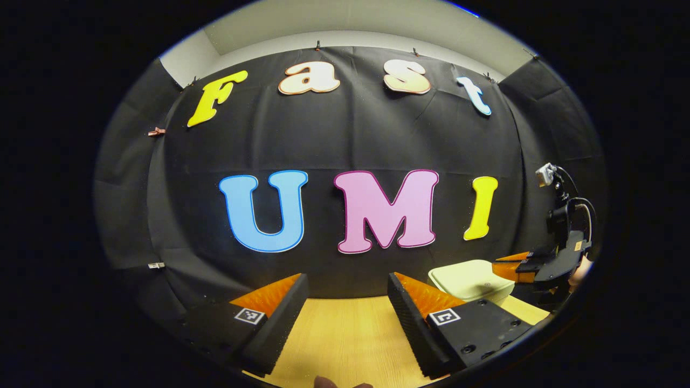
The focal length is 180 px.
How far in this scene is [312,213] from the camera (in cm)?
51.8

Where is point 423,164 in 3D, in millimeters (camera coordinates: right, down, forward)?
(255, -125, 506)

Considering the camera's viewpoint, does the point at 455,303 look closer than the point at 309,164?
Yes

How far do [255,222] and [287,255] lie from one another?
0.166 metres

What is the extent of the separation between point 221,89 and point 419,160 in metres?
0.886

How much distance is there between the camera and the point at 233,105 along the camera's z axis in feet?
1.551

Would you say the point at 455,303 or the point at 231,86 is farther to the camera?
the point at 231,86

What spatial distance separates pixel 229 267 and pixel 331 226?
48.1cm

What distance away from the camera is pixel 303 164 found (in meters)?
0.497

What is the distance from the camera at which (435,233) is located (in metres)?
0.520

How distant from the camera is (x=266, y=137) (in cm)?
48.7

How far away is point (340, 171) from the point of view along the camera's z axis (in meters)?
0.504

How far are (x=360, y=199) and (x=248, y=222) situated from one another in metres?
0.376

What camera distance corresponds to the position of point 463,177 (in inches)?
19.75

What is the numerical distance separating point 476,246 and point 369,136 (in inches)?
24.82

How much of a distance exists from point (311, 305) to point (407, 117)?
0.897m

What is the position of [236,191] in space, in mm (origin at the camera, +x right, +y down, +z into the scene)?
(-359, -25, 490)

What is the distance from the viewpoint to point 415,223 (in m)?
0.521

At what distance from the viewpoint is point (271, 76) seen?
47.2cm

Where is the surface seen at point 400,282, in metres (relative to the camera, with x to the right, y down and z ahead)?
(0.043, 0.073, 0.113)

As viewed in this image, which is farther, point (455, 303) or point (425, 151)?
point (425, 151)
